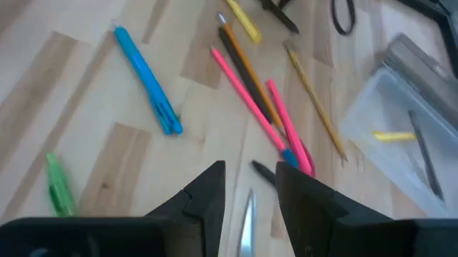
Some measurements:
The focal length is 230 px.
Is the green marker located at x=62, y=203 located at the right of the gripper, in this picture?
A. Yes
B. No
B. No

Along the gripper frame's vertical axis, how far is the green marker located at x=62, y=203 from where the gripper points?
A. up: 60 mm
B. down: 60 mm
B. down: 60 mm

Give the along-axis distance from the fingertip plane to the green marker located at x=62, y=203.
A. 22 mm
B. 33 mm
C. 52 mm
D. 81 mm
C. 52 mm

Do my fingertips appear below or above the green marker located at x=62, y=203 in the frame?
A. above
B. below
A. above

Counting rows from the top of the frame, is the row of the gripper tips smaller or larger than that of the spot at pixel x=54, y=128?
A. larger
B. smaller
A. larger

